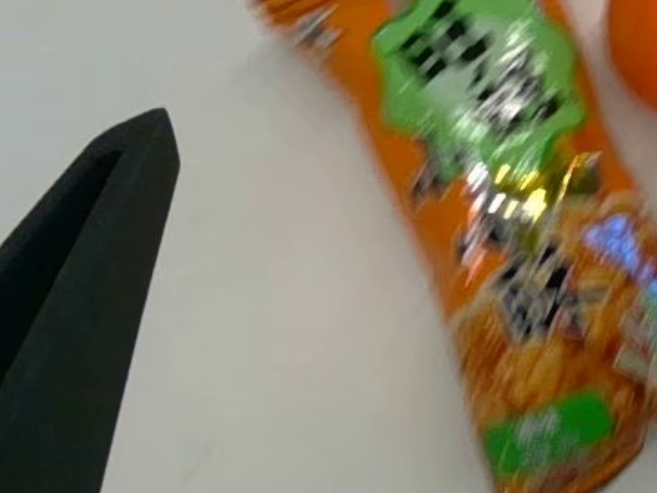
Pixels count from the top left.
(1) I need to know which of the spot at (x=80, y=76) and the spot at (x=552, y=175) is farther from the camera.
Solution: the spot at (x=80, y=76)
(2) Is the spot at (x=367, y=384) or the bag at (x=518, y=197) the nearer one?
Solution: the bag at (x=518, y=197)
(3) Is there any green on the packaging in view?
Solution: Yes, there is.
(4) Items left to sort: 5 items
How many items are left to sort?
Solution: 5 items
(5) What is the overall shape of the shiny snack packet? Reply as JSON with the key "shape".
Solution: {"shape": "long and narrow"}
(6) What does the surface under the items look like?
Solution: It is a plain, smooth, whitish surface.
